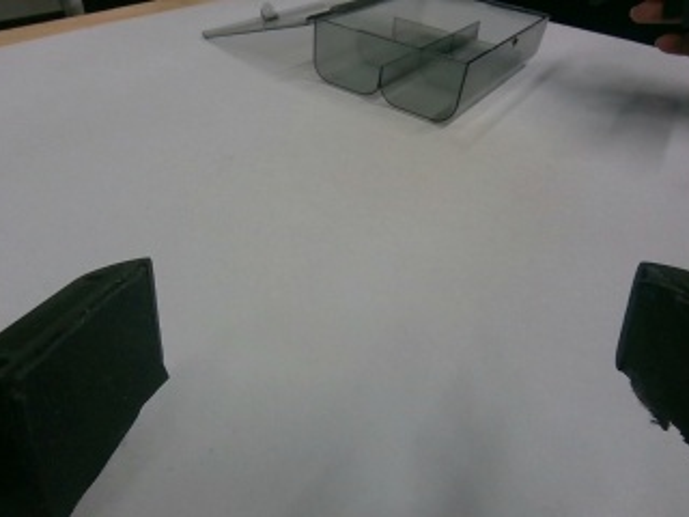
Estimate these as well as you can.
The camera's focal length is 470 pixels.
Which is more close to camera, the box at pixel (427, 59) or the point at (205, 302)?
the point at (205, 302)
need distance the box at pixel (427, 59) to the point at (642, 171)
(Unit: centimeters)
about 16.0 centimeters
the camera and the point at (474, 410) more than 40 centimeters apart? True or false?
false
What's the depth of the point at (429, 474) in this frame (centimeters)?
about 14.5 centimeters
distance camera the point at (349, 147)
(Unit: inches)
about 11.5 inches
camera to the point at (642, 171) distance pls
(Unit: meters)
about 0.306 meters
